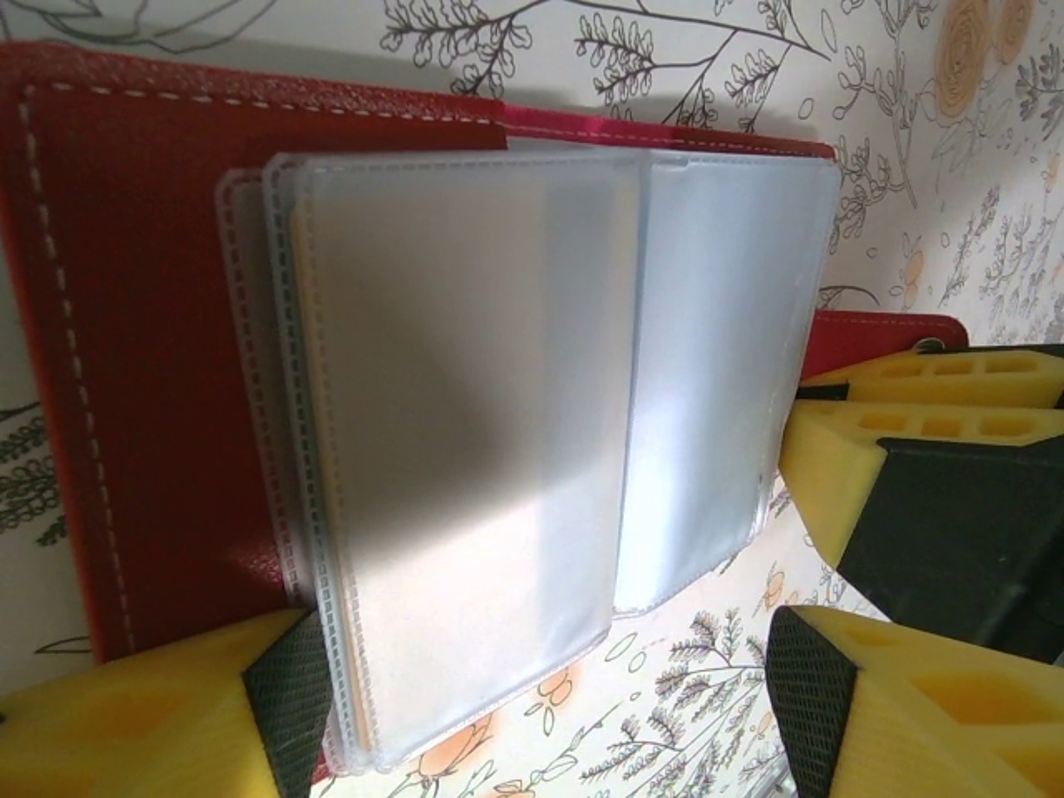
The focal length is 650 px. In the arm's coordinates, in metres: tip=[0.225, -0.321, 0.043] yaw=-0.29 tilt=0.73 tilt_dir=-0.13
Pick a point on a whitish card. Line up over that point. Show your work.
Whitish card: at (464, 449)
Going straight down, the gripper lands at: (481, 586)
Error right in the image ≈ -0.002 m
Error up in the image ≈ 0.025 m
Image right, in the arm's axes = (cos(yaw), sin(yaw)) = (cos(-0.29), sin(-0.29)) = (0.958, -0.286)
Image up, in the arm's axes = (-sin(yaw), cos(yaw)) = (0.286, 0.958)
Move = error right × image right + error up × image up = -0.002 × (0.958, -0.286) + 0.025 × (0.286, 0.958) = (0.005, 0.025) m
New position = tip + move = (0.225, -0.321) + (0.005, 0.025) = (0.230, -0.296) m
Length of the move = √(0.005² + 0.025²) = 0.025 m
Lined up before moving (within 0.02 m)? 0.025 ≥ 0.02, so no
